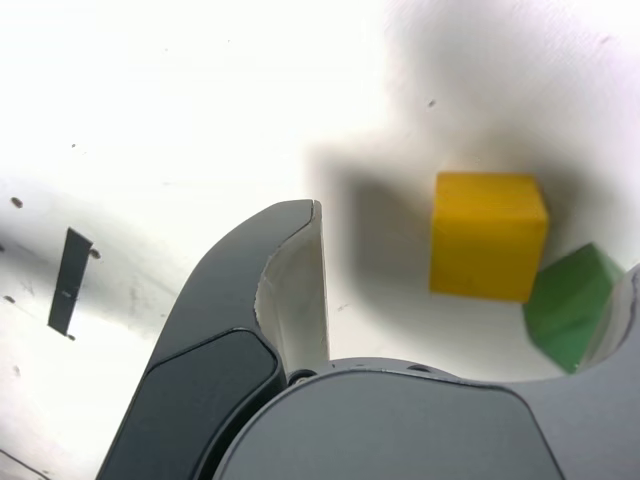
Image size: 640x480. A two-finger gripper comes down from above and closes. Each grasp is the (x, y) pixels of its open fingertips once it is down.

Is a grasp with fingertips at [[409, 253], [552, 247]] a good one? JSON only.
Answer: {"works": true}

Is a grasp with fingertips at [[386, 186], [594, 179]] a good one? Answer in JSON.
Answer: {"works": true}

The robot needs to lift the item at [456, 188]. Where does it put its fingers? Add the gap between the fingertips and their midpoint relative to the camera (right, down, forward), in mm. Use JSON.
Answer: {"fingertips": [[409, 218], [556, 225]], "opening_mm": 63, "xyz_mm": [74, -9, 176]}

